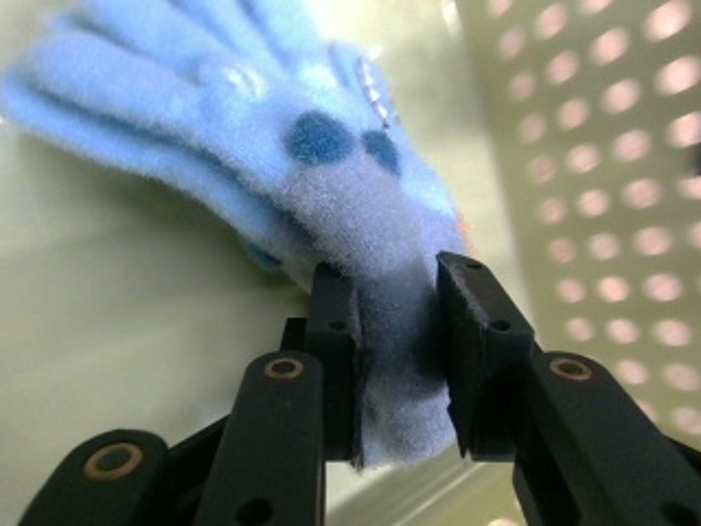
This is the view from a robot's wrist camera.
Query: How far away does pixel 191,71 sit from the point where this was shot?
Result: Approximately 3.3 inches.
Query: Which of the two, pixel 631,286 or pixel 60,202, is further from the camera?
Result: Pixel 631,286.
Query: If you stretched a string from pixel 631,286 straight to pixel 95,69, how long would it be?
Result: Approximately 6.2 inches.
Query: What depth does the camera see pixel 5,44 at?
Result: Approximately 4.3 inches.
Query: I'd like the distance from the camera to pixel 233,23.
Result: Approximately 3.8 inches.
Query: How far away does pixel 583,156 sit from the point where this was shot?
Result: Approximately 6.0 inches.
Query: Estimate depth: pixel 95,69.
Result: Approximately 3.1 inches.
